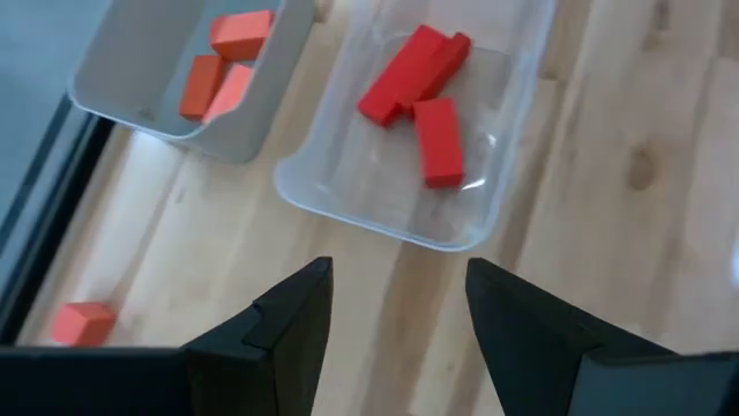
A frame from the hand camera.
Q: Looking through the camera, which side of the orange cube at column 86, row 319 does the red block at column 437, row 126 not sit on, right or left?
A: left
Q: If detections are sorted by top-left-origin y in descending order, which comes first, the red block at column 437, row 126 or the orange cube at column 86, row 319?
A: the orange cube
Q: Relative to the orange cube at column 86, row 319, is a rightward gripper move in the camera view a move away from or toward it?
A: away from
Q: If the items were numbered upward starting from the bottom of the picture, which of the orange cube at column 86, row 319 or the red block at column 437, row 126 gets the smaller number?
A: the orange cube
